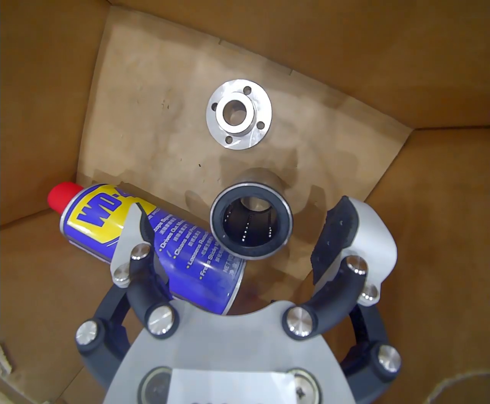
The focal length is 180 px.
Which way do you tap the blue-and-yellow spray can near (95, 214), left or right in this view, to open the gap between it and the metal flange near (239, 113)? left
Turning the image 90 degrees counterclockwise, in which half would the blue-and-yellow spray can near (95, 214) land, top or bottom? bottom
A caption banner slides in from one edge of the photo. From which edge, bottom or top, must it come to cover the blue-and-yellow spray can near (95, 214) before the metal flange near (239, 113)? bottom
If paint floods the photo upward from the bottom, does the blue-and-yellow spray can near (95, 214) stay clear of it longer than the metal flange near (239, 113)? no
